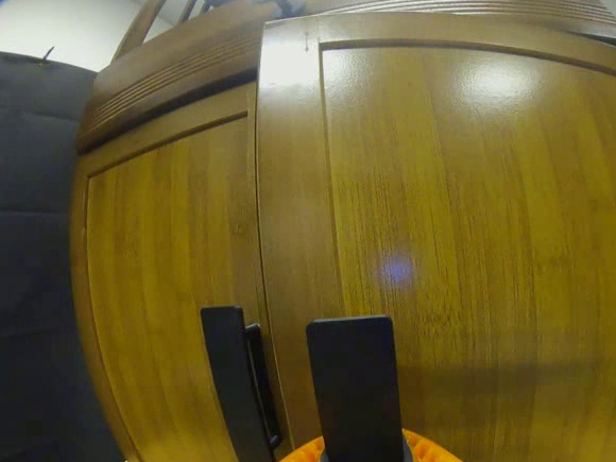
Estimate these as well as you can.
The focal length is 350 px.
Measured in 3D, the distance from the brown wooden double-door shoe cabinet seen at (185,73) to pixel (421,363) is thirty-two centimetres.
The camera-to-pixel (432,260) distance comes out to seventeen centimetres.
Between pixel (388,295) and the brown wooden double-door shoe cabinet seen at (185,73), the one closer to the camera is pixel (388,295).
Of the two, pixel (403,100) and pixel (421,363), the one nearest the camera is pixel (421,363).
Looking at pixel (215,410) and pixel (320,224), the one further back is pixel (215,410).
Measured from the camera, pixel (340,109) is twenty centimetres away.
